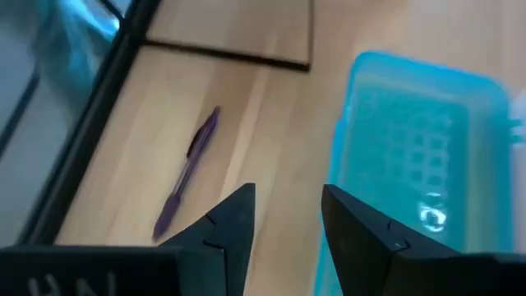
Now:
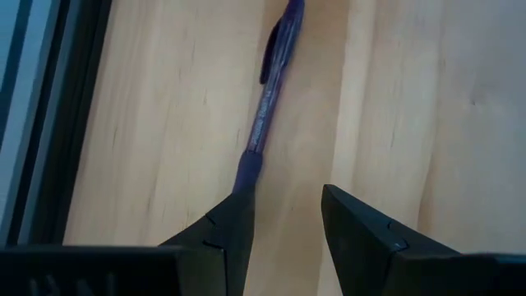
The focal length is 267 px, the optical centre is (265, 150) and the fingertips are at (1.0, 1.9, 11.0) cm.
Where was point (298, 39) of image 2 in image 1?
[210, 136]
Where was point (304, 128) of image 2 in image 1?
[204, 184]
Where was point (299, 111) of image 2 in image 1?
[204, 174]
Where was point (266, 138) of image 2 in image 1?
[184, 187]
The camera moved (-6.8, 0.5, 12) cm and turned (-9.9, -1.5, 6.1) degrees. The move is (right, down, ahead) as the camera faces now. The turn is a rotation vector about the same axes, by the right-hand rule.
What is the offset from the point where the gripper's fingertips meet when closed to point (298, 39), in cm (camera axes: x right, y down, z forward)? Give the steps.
In image 1: (210, 136)
Lens distortion: small
With the camera's turn undone = (210, 136) rotated by (9.9, 1.5, -6.1) degrees = (212, 95)
Parallax in x = 212 - 298 = -86 px
Pixels from centre = 212 - 265 = -53 px
Depth = (focal length × move right - pixels from centre × move ahead) / parallax = (267 × (-6.8) - (-53) × 12) / (-86) = (-1815.6 - (-636)) / (-86) = -1179.6 / (-86) = 13.7 cm
Right of the camera = (x - centre x) × depth / focal length = (298 - 265) × 13.7 / 267 = 1.7 cm
Down from the camera = (y - centre y) × depth / focal length = (39 - 150) × 13.7 / 267 = -5.7 cm
From the fingertips = (right, down, depth) - fingertips = (1.7, -5.7, 13.7) - (1.0, 1.9, 11.0) = (0.7, -7.6, 2.7) cm
Is that point where the fingertips would close? no
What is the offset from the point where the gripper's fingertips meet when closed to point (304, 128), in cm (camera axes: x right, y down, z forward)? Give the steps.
In image 1: (204, 184)
Lens distortion: small
With the camera's turn undone = (204, 184) rotated by (9.9, 1.5, -6.1) degrees = (213, 144)
Parallax in x = 213 - 304 = -91 px
Pixels from centre = 213 - 265 = -52 px
Depth = (focal length × move right - pixels from centre × move ahead) / parallax = (267 × (-6.8) - (-52) × 12) / (-91) = (-1815.6 - (-624)) / (-91) = -1191.6 / (-91) = 13.1 cm
Right of the camera = (x - centre x) × depth / focal length = (304 - 265) × 13.1 / 267 = 1.9 cm
Down from the camera = (y - centre y) × depth / focal length = (128 - 150) × 13.1 / 267 = -1.1 cm
From the fingertips = (right, down, depth) - fingertips = (1.9, -1.1, 13.1) - (1.0, 1.9, 11.0) = (0.9, -3.0, 2.1) cm
Is that point where the fingertips would close? no
